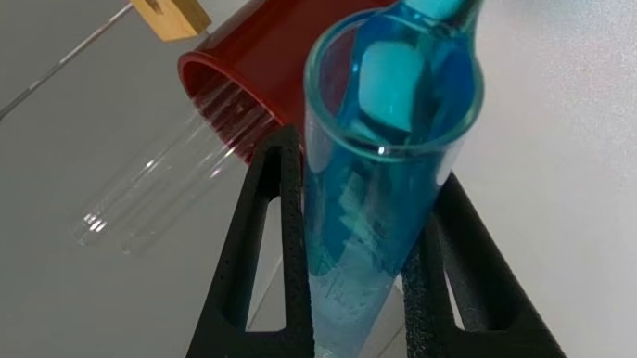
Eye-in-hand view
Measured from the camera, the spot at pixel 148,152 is 44 centimetres away.
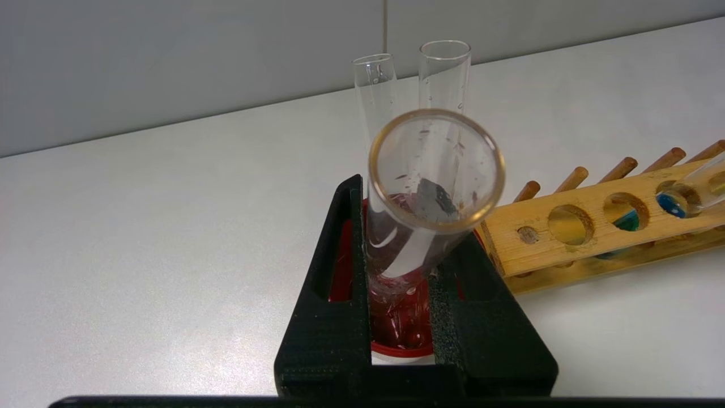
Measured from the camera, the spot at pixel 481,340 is 7 centimetres away.
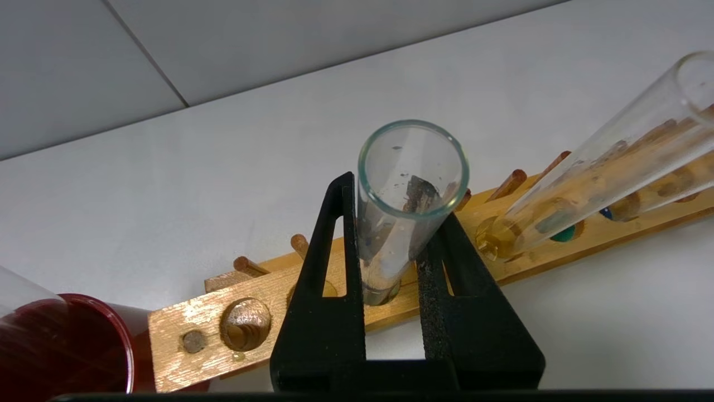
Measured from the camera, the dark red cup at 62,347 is 18 centimetres away.
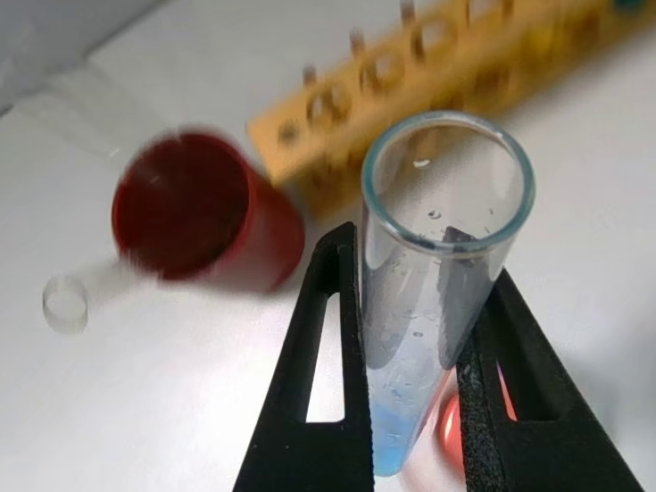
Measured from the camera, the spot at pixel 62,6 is 41 centimetres away.
